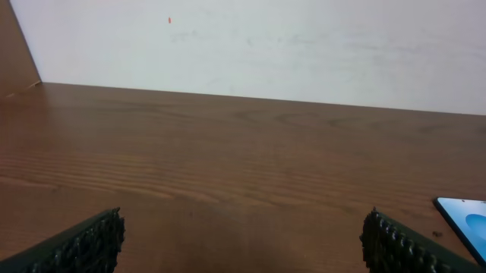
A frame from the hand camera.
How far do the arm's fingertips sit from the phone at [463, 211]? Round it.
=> 0.37 meters in a straight line.
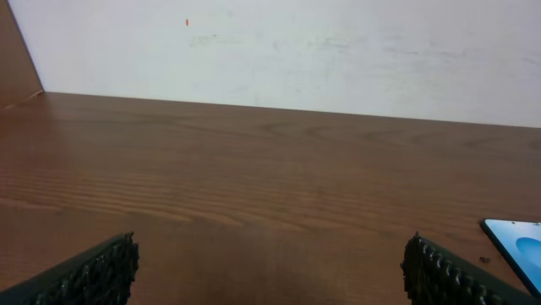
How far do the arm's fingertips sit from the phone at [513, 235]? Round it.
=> 0.37 meters in a straight line.
